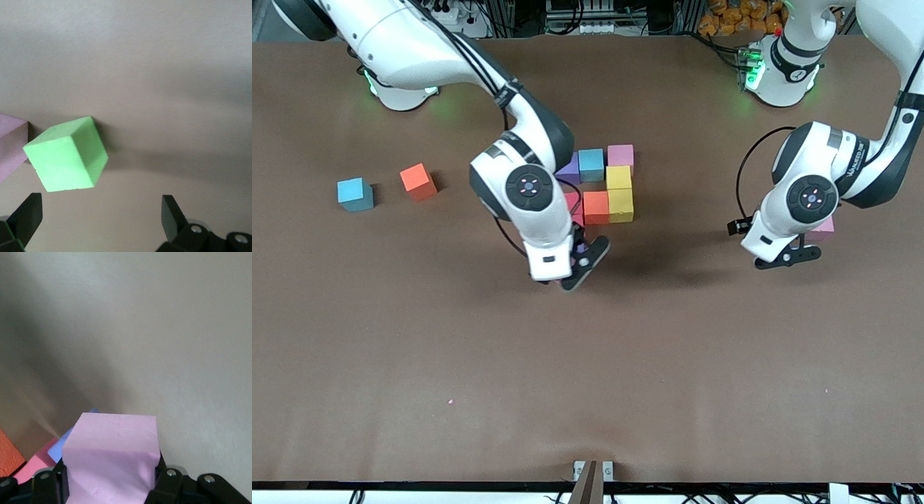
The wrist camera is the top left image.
Query: Which of the green cube @ (67, 155) or the surface at (151, 103) is the shorter distance from the camera?
Result: The green cube @ (67, 155)
Query: From the camera's point of view, is the surface at (67, 153) or the surface at (23, 142) farther away?
Result: The surface at (23, 142)
Query: Give me the depth of the surface at (104, 81). Answer in metres.
Result: 0.226 metres
Query: Tell me how far into the scene the surface at (18, 18) sits, measured from the camera. Answer in metres.
Result: 0.212 metres
